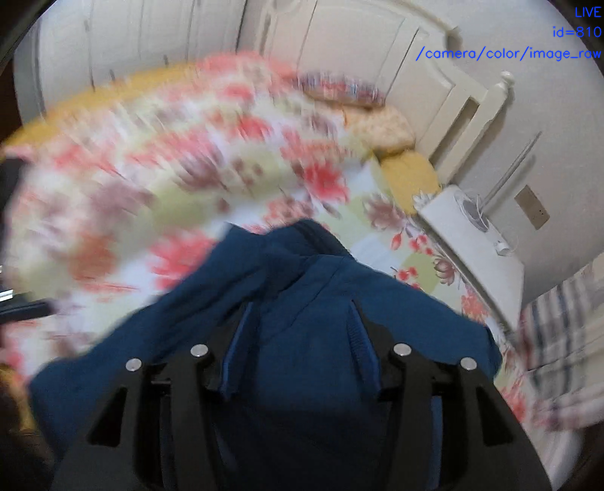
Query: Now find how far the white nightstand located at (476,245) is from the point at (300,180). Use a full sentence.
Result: Between the point at (300,180) and the white nightstand located at (476,245), the distance is 26.8in.
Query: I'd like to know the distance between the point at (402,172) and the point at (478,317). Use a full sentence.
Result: Measured point to point, the point at (402,172) and the point at (478,317) are 24.1in apart.
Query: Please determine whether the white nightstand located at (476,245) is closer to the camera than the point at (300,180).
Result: No
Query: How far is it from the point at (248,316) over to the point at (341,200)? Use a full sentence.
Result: Taking depth into account, the point at (248,316) and the point at (341,200) are 10.2in apart.
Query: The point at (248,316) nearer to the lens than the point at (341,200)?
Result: Yes
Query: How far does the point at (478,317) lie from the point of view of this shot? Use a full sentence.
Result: Along the camera's viewing axis, the point at (478,317) is 10.8in out.
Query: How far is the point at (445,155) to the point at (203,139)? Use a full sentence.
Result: In the real scene, the point at (445,155) and the point at (203,139) are separated by 36.5in, point to point.
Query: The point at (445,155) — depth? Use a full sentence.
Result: Along the camera's viewing axis, the point at (445,155) is 30.7in out.
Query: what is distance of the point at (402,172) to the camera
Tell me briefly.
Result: The point at (402,172) appears at a camera distance of 29.4in.
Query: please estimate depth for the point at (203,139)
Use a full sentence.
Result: From where the picture was taken, the point at (203,139) is about 10.5in away.
